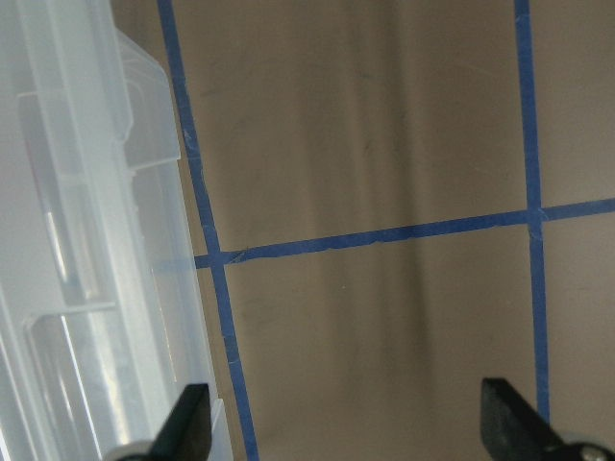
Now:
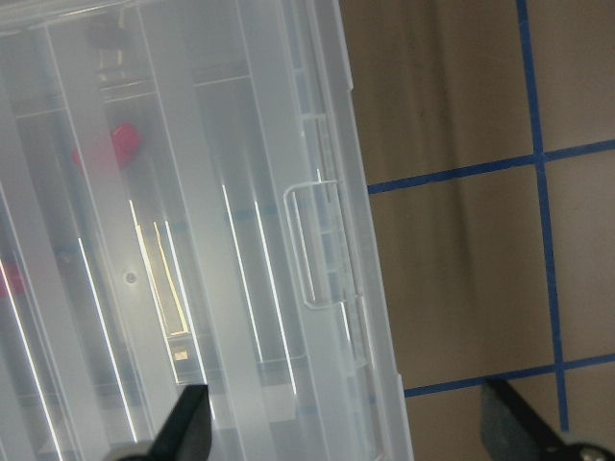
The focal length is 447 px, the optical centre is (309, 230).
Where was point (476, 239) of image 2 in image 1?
[439, 323]
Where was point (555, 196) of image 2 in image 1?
[555, 269]
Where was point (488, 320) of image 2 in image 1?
[452, 430]
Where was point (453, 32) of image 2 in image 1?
[417, 27]
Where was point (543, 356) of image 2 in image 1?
out of view
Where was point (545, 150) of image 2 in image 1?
[544, 205]
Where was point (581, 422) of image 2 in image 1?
out of view
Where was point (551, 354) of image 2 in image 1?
out of view
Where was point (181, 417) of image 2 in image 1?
on the gripper
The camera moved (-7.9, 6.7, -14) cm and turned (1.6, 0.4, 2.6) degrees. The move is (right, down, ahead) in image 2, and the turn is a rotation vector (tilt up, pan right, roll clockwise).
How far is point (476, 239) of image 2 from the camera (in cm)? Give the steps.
In image 1: (439, 323)
Lens distortion: small
With the camera's turn undone = (439, 323) rotated by (-1.6, -0.4, -2.6) degrees = (441, 330)
Shift in y = 330 - 239 = 91 px
Pixels from centre = 330 - 230 = 100 px
Depth = (focal length * move down - pixels from centre * move ahead) / shift = (447 * 6.7 - 100 * (-14)) / 91 = (2994.9 - (-1400)) / 91 = 4394.9 / 91 = 48.3 cm
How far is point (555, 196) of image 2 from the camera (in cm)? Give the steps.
In image 1: (555, 269)
Lens distortion: small
With the camera's turn undone = (555, 269) rotated by (-1.6, -0.4, -2.6) degrees = (553, 270)
Shift in y = 270 - 196 = 74 px
Pixels from centre = 270 - 230 = 40 px
Depth = (focal length * move down - pixels from centre * move ahead) / shift = (447 * 6.7 - 40 * (-14)) / 74 = (2994.9 - (-560)) / 74 = 3554.9 / 74 = 48.0 cm
